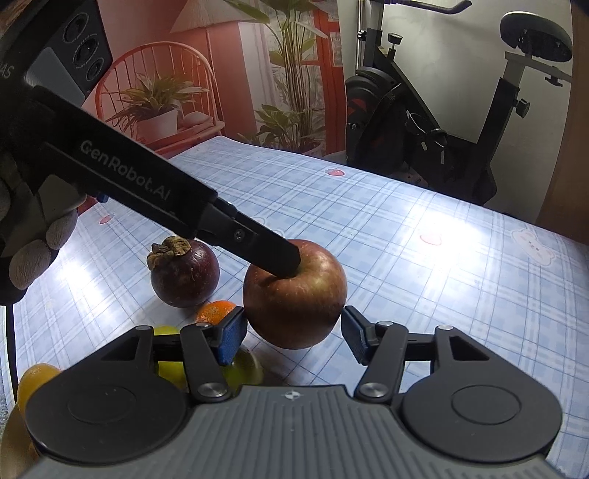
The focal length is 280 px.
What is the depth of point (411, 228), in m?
0.270
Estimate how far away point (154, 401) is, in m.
0.048
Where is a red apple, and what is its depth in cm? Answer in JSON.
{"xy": [293, 313], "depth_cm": 11.5}
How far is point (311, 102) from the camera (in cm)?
94.8
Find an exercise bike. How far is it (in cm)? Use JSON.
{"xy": [393, 132], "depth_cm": 95.8}
